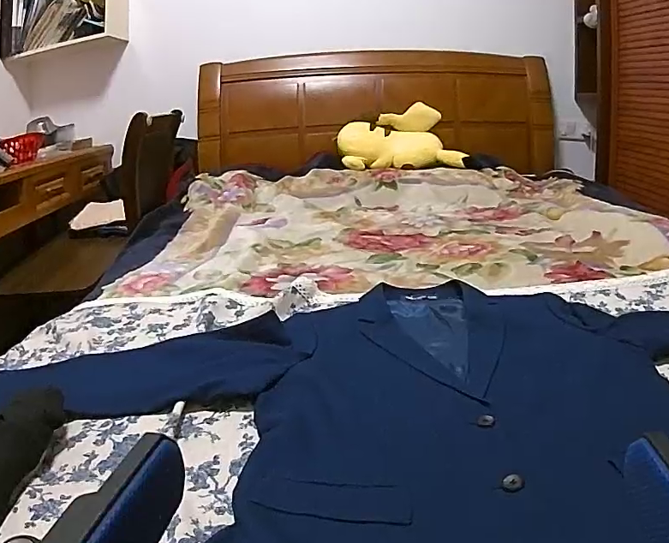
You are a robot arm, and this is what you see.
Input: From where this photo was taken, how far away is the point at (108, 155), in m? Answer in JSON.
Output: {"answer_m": 2.067}
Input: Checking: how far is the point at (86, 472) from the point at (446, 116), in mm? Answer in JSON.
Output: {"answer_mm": 1875}
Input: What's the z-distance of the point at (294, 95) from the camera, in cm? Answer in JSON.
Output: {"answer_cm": 200.6}
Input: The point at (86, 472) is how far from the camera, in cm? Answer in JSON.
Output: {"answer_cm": 44.6}
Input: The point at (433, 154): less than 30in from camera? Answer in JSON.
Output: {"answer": false}
